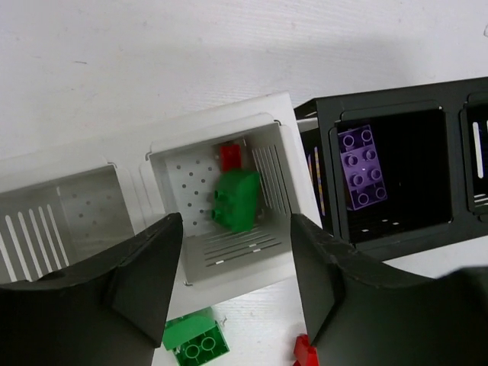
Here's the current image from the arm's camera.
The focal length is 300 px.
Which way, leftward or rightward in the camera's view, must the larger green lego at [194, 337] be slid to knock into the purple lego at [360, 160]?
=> rightward
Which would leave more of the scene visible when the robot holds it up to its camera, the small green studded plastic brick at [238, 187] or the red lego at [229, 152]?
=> the red lego
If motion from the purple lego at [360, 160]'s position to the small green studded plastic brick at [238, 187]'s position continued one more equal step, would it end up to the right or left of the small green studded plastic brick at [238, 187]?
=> left
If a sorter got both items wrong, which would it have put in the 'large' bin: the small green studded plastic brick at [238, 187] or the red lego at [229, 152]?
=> the red lego
